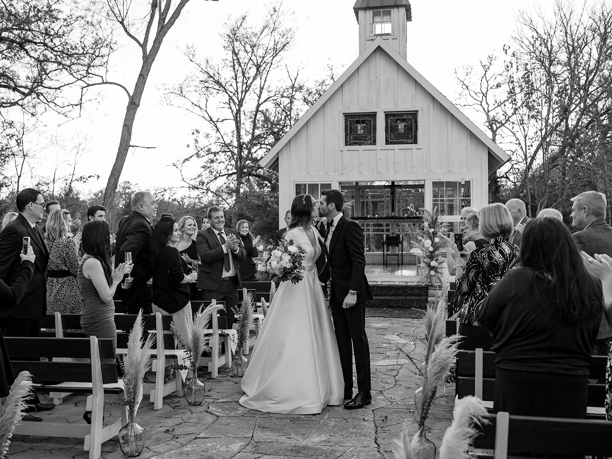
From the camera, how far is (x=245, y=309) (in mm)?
7721

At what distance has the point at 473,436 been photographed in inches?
97.8

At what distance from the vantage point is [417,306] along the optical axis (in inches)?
592

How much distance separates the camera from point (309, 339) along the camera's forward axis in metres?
6.02

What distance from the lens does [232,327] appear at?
873 centimetres

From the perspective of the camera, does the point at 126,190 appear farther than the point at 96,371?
Yes

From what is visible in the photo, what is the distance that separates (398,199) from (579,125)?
891 centimetres

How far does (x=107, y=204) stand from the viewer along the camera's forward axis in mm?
17394

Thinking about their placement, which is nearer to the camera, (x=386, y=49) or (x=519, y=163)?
(x=386, y=49)

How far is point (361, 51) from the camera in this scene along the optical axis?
20.6m

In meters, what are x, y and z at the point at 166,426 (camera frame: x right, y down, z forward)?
(-1.33, 1.88, 5.41)

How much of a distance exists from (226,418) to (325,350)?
124cm

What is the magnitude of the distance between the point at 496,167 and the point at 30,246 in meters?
16.4

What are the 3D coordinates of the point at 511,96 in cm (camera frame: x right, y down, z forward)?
(865, -562, 2433)

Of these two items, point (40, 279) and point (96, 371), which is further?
point (40, 279)

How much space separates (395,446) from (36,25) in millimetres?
15662

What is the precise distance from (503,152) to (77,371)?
14591mm

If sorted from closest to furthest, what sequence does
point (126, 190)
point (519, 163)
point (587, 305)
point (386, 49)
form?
point (587, 305) < point (386, 49) < point (519, 163) < point (126, 190)

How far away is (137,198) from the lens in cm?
751

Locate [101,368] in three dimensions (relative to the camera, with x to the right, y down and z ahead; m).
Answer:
(-1.67, 1.14, 4.65)

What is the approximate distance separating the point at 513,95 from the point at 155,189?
57.8ft

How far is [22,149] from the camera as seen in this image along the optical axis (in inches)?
785

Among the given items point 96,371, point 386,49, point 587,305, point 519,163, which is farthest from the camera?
point 519,163
